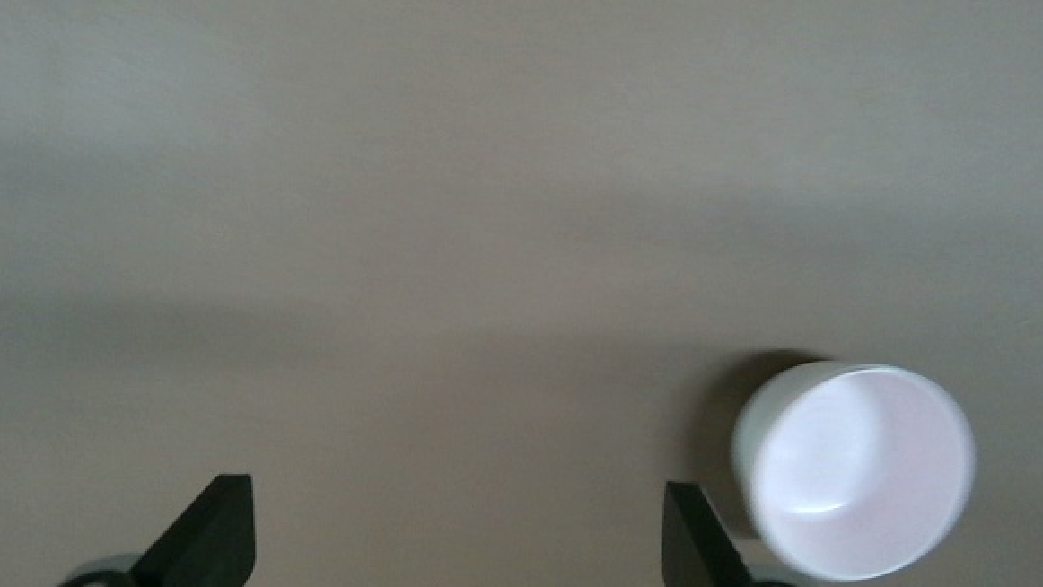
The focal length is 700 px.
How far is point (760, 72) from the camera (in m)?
0.377
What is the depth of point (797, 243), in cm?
39.1
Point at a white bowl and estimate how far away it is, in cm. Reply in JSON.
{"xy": [853, 456], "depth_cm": 39.1}
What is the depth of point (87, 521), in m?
0.376
